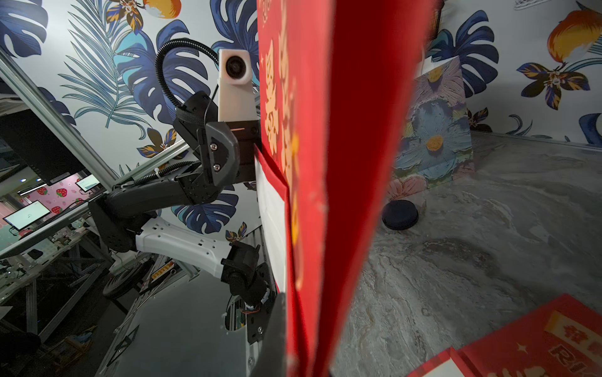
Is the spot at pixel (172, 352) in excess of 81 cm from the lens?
no
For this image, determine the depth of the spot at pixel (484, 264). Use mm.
Roughly 364 mm.
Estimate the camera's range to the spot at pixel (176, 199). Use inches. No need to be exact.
It's about 15 in away.
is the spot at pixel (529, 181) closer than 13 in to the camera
no
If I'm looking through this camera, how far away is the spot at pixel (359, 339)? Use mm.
Looks like 366 mm.
